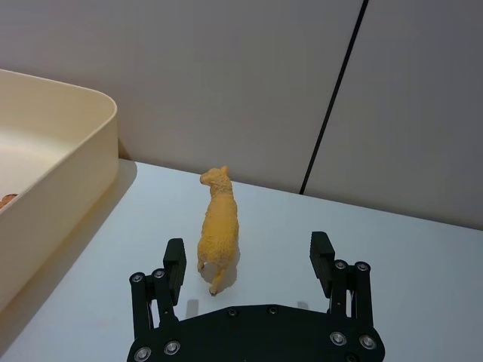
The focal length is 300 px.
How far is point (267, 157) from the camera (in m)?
0.347
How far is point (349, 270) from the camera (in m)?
0.151
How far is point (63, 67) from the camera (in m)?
0.313
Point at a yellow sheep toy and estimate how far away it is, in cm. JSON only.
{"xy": [219, 226], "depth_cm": 21.8}
